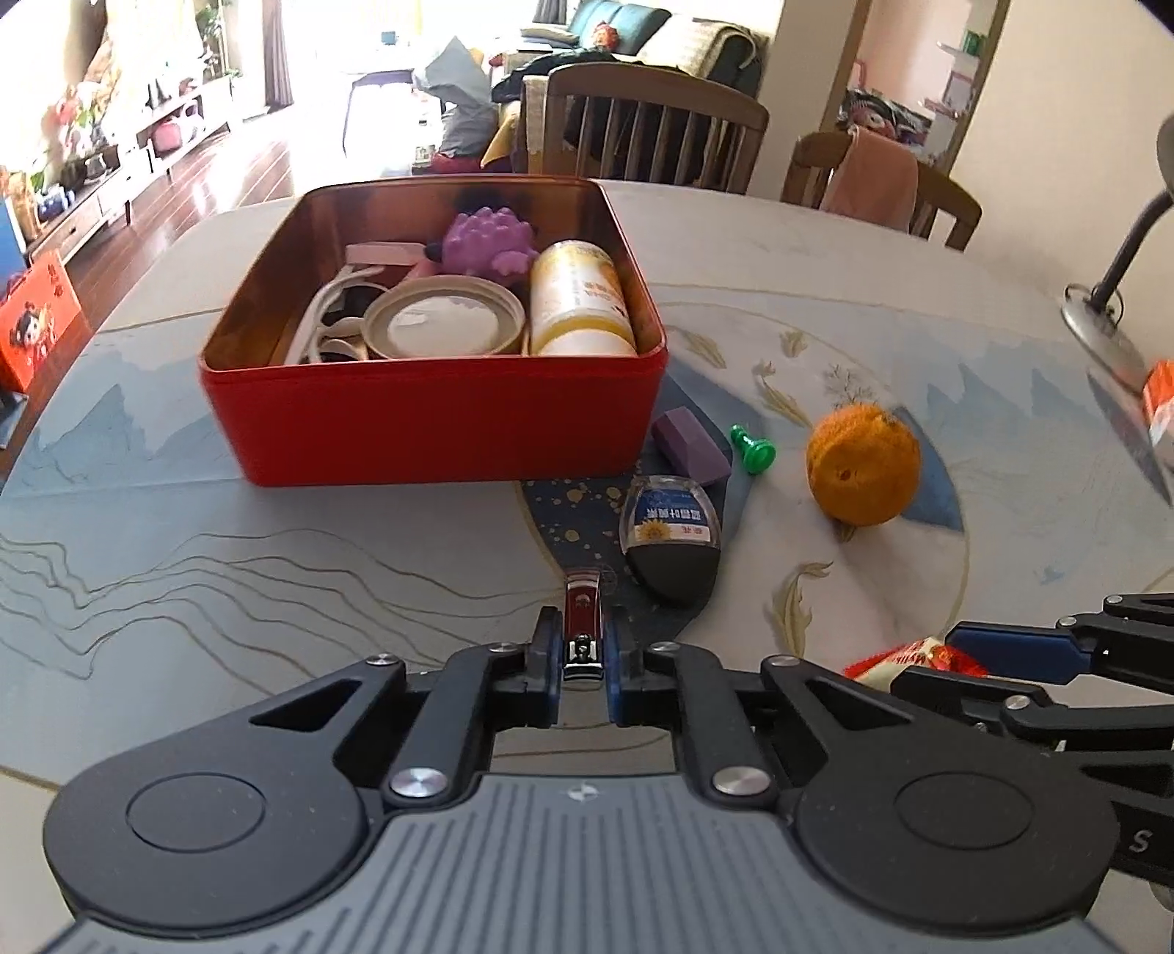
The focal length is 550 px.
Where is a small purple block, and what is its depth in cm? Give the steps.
Position in the image: (679, 435)
Edges: (662, 414), (714, 481)
Apparent size = sqrt((714 - 662)^2 + (481 - 414)^2) = 85 px
True size ≈ 3.7 cm
Depth = focal length * true size / apparent size = 550 * 3.7 / 85 = 23.9 cm
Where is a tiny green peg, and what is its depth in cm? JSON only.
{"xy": [756, 455], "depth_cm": 24.1}
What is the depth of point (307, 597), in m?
0.184
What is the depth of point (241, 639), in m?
0.169
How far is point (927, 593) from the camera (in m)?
0.217
